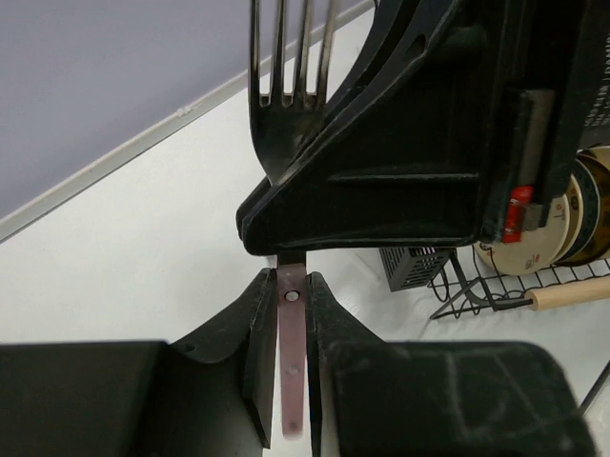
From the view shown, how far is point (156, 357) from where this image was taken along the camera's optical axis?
0.127 ft

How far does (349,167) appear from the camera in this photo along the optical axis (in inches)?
4.75

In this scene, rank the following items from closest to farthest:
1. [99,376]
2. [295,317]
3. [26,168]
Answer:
[99,376]
[295,317]
[26,168]

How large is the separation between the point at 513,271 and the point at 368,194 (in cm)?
45.6

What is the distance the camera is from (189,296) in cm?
50.9

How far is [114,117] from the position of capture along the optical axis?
1.922ft

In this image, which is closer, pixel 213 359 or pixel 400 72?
pixel 213 359

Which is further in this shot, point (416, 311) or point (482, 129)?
point (416, 311)

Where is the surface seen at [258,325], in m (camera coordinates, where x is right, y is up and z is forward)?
(-0.012, -0.022, 0.089)

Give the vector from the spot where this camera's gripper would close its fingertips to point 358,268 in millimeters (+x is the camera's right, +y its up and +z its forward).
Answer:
(79, -34, 383)

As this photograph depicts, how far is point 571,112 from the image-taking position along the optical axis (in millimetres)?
109

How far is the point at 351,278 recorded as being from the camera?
526mm

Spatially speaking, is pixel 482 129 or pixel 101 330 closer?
pixel 482 129

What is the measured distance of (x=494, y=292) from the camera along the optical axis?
1.687 ft

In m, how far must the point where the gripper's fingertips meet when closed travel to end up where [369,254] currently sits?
0.41

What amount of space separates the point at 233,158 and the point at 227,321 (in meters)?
0.55

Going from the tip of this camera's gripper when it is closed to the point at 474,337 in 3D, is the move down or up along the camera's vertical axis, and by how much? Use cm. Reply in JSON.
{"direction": "down", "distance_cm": 12.2}

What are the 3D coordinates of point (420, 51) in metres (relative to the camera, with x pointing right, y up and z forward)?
(0.033, 0.053, 0.107)

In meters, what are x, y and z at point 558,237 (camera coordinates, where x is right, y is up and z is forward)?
(0.297, -0.004, 0.437)

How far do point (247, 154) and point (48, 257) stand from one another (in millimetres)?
329

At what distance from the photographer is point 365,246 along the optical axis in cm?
13.2

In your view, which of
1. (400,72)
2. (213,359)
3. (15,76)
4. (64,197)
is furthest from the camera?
(64,197)

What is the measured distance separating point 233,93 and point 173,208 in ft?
0.84

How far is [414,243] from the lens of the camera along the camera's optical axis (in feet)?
0.43

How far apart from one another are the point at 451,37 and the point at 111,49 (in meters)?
0.54

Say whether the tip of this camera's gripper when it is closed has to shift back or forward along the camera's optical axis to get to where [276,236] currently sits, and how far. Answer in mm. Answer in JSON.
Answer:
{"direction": "back", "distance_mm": 22}

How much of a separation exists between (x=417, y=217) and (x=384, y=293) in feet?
1.32
